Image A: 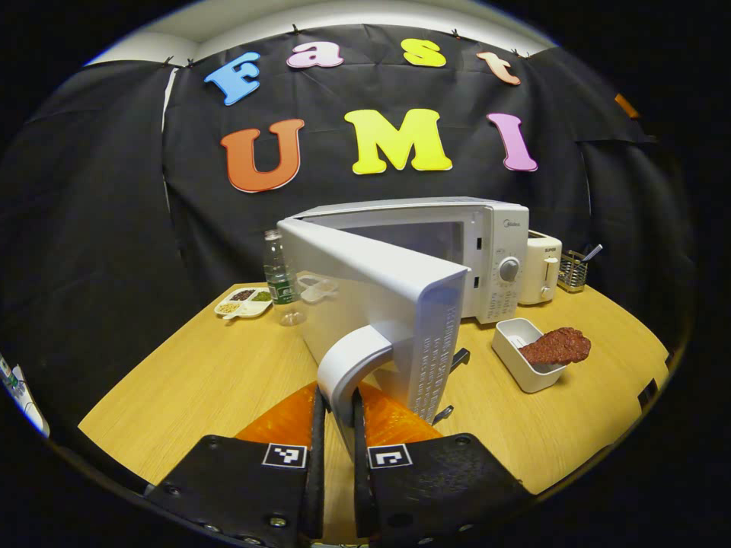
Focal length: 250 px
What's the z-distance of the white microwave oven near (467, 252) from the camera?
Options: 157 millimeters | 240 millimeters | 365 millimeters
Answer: 365 millimeters
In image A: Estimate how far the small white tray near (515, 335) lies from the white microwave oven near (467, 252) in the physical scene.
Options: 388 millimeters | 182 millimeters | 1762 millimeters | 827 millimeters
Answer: 182 millimeters
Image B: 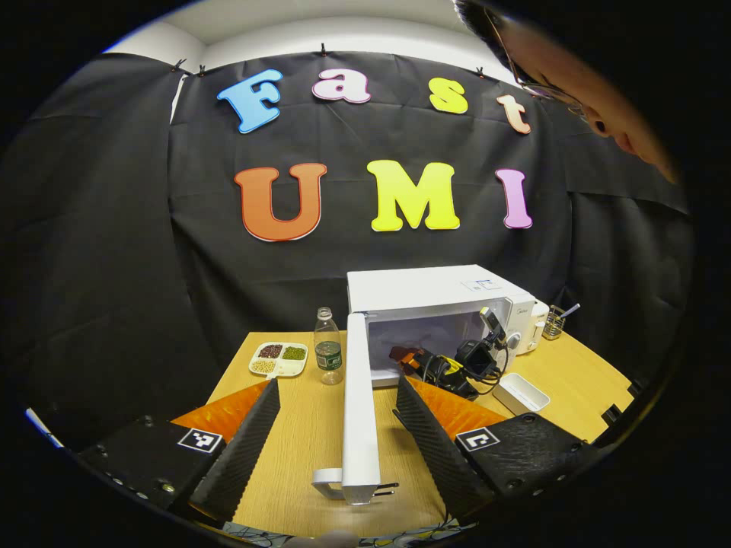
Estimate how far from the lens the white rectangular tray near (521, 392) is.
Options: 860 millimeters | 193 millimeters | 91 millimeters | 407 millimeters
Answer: 407 millimeters
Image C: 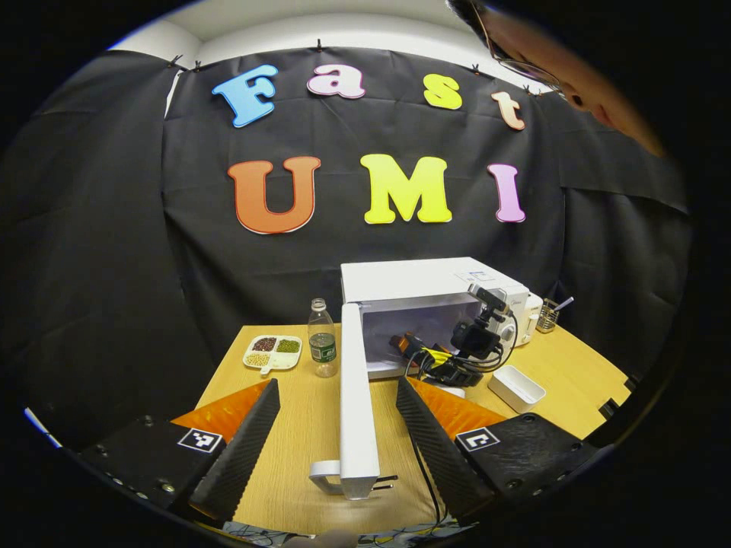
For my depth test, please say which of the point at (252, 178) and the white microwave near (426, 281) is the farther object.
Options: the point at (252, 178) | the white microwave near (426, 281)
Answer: the point at (252, 178)
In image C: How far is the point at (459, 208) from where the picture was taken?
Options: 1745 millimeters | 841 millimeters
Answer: 841 millimeters
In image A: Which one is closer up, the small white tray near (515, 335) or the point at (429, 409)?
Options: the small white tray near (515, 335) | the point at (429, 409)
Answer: the point at (429, 409)
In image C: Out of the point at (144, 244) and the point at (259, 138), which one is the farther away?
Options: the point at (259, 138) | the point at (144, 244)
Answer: the point at (259, 138)
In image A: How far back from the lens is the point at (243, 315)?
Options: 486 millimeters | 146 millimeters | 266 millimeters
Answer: 486 millimeters
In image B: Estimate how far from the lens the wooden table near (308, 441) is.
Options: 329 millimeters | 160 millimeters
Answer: 329 millimeters
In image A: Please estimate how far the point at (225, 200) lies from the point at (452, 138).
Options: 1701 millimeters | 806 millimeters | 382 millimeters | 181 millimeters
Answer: 806 millimeters
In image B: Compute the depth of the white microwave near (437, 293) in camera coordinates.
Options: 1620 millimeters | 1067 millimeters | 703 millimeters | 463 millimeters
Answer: 463 millimeters
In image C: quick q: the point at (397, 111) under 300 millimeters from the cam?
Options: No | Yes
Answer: No
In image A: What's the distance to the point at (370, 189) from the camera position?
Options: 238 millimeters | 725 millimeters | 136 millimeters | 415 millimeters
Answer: 725 millimeters
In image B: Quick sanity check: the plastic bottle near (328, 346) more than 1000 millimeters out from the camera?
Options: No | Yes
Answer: No
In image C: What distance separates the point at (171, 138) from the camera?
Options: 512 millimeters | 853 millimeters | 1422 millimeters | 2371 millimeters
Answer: 512 millimeters
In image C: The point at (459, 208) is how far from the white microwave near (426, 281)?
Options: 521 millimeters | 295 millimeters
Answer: 521 millimeters
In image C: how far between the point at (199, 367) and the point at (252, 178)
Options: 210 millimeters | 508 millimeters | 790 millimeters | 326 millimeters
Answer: 790 millimeters
